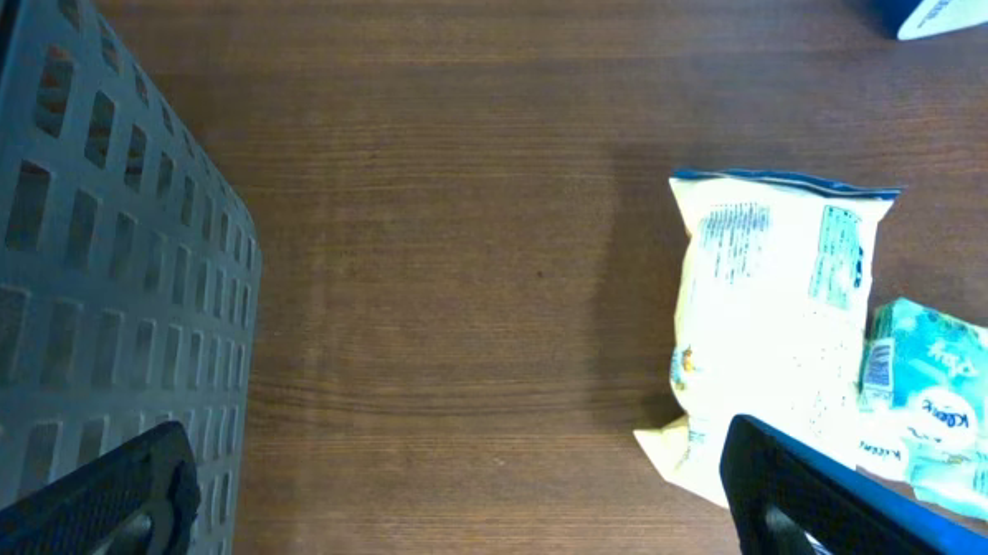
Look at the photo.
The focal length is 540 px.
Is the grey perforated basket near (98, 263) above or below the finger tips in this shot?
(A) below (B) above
(B) above
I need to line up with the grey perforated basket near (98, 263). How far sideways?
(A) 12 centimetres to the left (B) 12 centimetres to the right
(A) 12 centimetres to the left
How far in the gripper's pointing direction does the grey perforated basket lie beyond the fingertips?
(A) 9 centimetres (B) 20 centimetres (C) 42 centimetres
(A) 9 centimetres
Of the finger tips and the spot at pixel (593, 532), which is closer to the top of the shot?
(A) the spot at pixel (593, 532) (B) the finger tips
(B) the finger tips
